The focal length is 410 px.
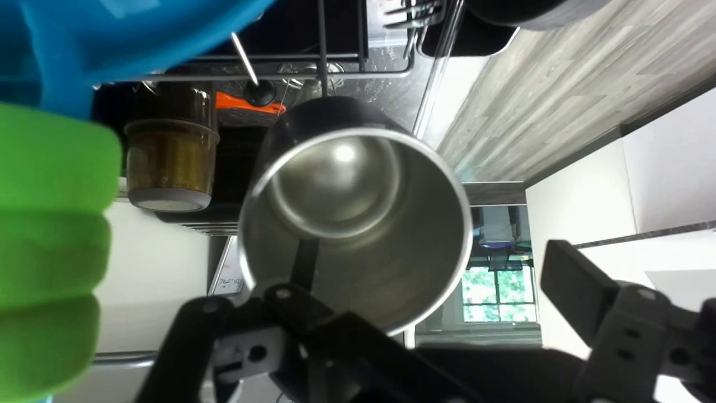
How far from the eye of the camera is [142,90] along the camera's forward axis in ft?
1.615

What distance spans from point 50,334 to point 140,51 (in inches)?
2.37

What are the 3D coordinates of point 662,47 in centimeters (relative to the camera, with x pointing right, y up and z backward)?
(166.8, 85.2, -225.6)

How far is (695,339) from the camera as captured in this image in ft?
0.365

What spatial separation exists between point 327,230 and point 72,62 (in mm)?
165

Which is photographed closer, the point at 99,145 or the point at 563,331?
the point at 99,145

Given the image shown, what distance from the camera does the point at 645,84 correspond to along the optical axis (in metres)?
2.665

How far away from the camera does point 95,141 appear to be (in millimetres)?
85

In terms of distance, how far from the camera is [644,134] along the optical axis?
307.2 centimetres

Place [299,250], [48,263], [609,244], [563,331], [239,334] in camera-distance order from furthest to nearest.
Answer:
[563,331]
[609,244]
[299,250]
[239,334]
[48,263]

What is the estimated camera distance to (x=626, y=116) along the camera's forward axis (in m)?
3.174

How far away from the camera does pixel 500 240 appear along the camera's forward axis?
559.2 centimetres

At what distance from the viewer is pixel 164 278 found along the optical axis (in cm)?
85.9

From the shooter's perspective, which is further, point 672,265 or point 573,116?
point 573,116

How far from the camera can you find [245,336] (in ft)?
0.361

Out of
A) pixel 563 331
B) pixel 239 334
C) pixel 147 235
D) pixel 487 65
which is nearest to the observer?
pixel 239 334

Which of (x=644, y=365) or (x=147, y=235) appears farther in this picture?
(x=147, y=235)

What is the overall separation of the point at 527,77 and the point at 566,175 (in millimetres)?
1854

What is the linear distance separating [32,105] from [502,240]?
19.328 feet

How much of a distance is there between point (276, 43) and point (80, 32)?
0.231 meters

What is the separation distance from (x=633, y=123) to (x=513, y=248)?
258.8cm

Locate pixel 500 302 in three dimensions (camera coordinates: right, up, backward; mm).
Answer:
(1856, -1294, -5365)

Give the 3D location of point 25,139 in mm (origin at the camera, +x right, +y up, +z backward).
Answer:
(-59, 11, -73)
